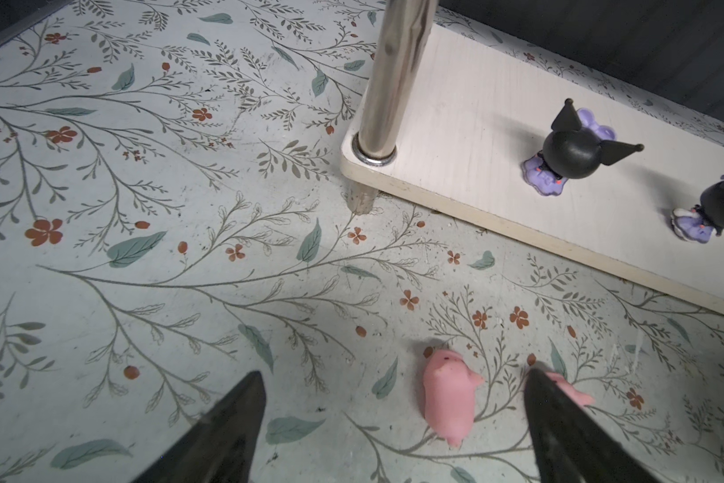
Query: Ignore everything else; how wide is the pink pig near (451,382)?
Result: 3.0 centimeters.
